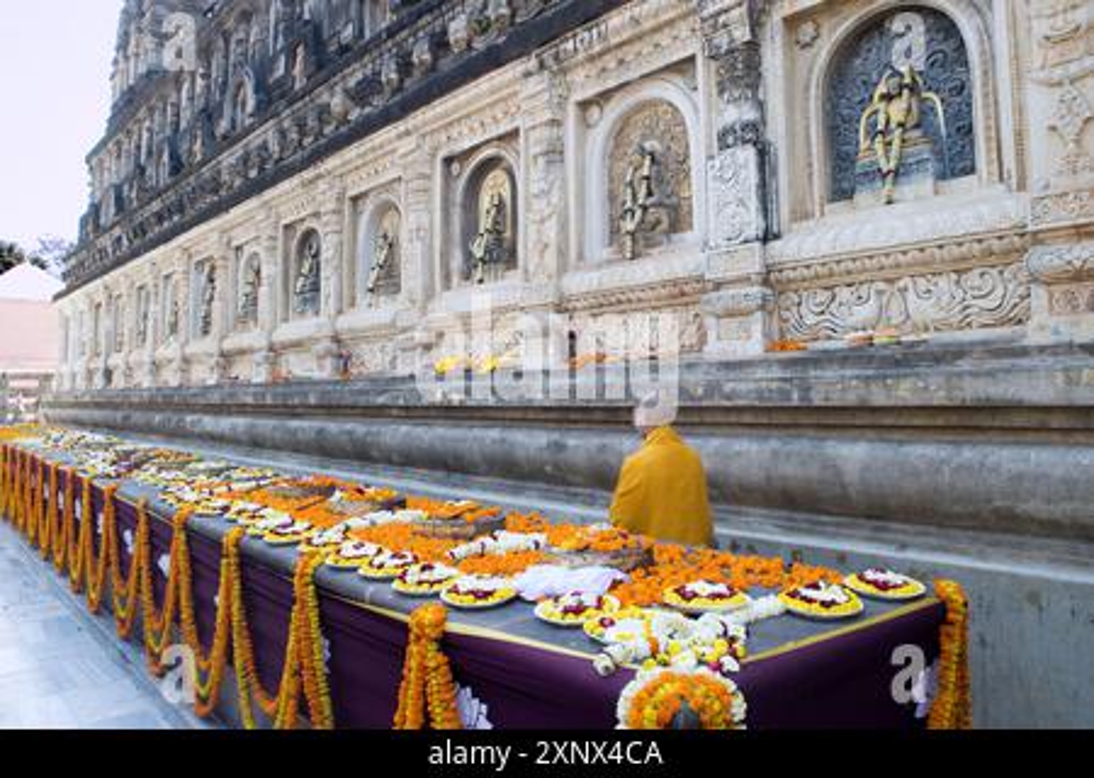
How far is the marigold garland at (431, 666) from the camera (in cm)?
195.6
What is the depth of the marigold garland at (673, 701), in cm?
150.1
